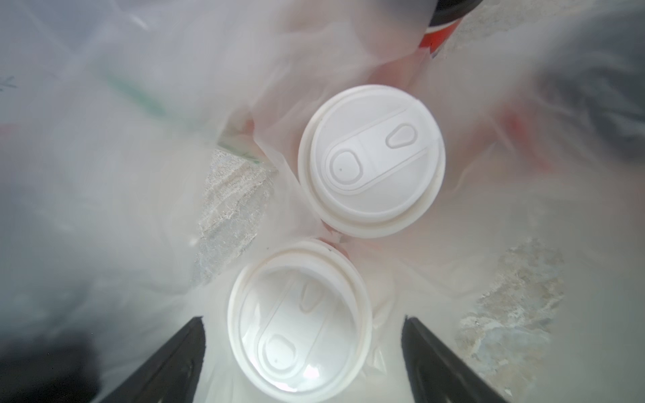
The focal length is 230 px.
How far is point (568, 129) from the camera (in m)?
0.283
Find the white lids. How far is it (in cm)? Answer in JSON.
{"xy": [371, 164], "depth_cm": 13.7}
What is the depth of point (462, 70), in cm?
30.8
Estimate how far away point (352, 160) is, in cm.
13.8
